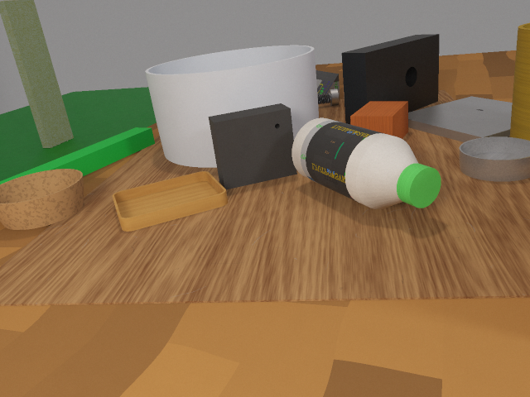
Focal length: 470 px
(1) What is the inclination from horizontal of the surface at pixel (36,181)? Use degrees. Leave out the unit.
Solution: 77
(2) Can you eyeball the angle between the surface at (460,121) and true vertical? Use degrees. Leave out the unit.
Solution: 90
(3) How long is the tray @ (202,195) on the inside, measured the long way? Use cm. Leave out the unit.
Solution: 9.2
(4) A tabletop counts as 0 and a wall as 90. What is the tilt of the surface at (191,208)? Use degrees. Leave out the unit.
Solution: 90
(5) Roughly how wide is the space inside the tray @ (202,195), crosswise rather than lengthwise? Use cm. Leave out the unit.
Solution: 7.0
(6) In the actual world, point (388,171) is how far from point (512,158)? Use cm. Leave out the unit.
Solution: 16.2
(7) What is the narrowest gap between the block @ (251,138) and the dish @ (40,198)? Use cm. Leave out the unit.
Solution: 12.9
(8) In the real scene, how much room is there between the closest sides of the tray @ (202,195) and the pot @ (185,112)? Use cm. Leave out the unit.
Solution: 4.3
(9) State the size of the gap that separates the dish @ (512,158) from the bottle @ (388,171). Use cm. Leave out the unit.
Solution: 6.4
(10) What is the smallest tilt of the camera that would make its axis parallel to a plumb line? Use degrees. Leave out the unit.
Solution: 67
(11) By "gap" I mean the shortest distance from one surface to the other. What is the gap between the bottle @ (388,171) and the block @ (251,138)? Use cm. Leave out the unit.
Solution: 2.6
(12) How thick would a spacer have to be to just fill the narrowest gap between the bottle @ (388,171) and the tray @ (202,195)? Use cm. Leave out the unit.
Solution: 6.7
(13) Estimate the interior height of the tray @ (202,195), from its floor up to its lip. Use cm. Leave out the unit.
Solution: 1.0
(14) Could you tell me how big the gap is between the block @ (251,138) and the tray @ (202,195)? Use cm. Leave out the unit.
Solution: 0.6
